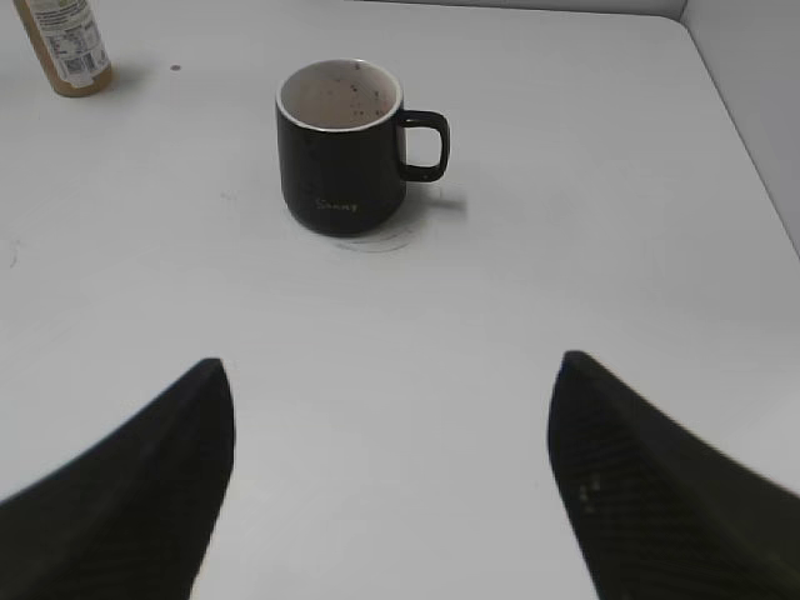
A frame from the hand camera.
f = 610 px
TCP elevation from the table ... 0.209 metres
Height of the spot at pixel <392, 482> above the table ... 0.000 metres
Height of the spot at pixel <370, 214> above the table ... 0.021 metres
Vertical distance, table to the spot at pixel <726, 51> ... 0.026 metres
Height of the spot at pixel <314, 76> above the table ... 0.079 metres
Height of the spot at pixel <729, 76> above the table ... 0.016 metres
